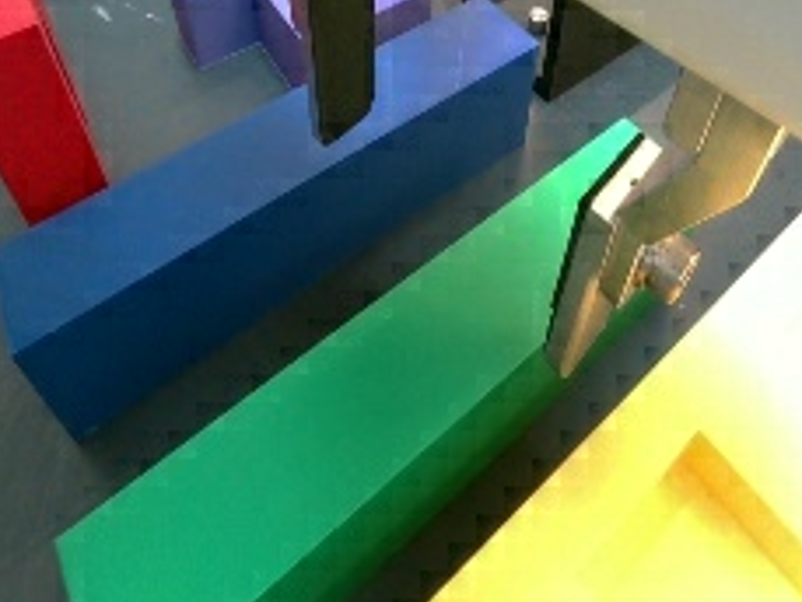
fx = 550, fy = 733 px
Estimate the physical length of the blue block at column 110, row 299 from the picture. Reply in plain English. The longest visible dimension of the blue block at column 110, row 299 is 20 centimetres.
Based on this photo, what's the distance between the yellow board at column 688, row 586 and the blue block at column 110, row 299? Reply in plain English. In the real scene, the yellow board at column 688, row 586 and the blue block at column 110, row 299 are separated by 16 centimetres, point to point.
